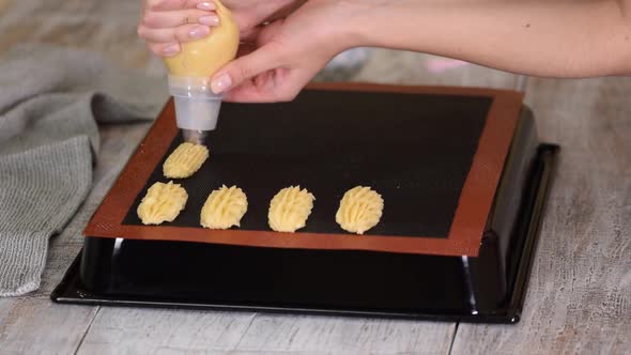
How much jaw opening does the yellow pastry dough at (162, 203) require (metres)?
0.04 m

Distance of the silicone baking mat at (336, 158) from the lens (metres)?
1.62 m

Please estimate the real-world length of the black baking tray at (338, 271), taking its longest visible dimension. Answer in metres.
0.47 m

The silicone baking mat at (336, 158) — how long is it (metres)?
0.42 m

